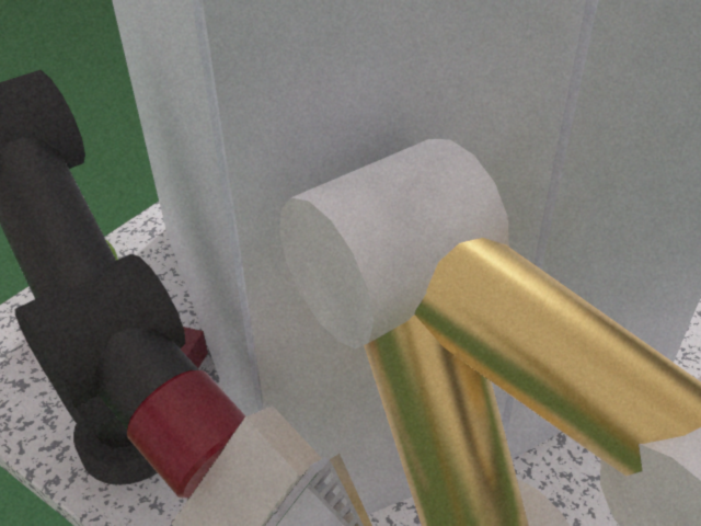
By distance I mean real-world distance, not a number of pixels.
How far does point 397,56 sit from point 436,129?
0.191 feet

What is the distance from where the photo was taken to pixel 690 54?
0.486 metres

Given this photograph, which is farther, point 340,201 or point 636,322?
point 636,322

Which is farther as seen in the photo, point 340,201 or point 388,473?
point 388,473

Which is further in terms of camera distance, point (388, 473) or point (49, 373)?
point (388, 473)

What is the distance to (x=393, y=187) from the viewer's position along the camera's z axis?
358 millimetres

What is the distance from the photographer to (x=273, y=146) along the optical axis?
1.317ft

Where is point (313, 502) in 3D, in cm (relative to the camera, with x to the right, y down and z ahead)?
(-3.1, 20.5, 64.5)

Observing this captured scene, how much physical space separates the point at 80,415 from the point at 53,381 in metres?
0.142

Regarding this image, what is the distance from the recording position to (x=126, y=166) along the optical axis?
234.1cm

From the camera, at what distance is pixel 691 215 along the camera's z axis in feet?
2.036

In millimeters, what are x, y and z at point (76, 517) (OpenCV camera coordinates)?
(-252, 234, 704)

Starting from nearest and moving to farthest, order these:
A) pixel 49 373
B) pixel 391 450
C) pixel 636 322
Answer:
pixel 49 373, pixel 391 450, pixel 636 322

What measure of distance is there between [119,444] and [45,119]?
32.1 cm

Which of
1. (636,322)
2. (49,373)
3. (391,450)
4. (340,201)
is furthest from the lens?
(636,322)

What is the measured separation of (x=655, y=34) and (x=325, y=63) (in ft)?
0.720

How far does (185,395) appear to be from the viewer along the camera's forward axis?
0.464 m

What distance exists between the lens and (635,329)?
69.9 centimetres

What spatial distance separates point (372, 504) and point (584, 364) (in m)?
0.389

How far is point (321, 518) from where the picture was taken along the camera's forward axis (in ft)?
2.189

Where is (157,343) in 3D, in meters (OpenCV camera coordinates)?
(-0.124, 0.052, 0.488)

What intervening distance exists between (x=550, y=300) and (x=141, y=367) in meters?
0.257

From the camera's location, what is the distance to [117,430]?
27.52 inches
